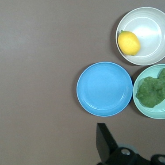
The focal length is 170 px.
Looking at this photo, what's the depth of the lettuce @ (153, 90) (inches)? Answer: roughly 23.9 in
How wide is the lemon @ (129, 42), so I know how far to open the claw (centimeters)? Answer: roughly 6.9 cm
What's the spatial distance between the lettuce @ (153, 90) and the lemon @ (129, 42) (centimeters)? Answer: roughly 20.6 cm
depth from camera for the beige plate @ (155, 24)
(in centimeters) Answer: roughly 59.6 cm
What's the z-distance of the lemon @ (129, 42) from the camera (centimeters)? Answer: roughly 54.7 cm
